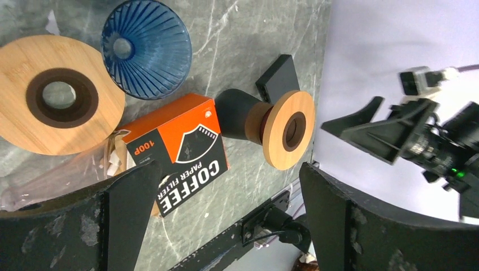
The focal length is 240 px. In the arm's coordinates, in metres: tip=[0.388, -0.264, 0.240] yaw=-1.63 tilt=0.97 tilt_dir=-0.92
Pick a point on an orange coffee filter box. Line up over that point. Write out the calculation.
Orange coffee filter box: at (173, 136)
Where the gripper would land: (105, 114)
Error right in the image ≈ 0.067 m
Error up in the image ≈ -0.035 m
Image right, in the arm's axes = (cos(yaw), sin(yaw)) = (cos(-1.63), sin(-1.63)) = (-0.059, -0.998)
Image up, in the arm's axes = (-sin(yaw), cos(yaw)) = (0.998, -0.059)
Move = error right × image right + error up × image up = 0.067 × (-0.059, -0.998) + (-0.035) × (0.998, -0.059) = (-0.039, -0.065) m
Goal = tip + move = (0.388, -0.264) + (-0.039, -0.065) = (0.349, -0.329) m
Distance to move = √((-0.039)² + (-0.065)²) = 0.076 m
Lined up before moving (within 0.02 m)? 0.076 ≥ 0.02, so no
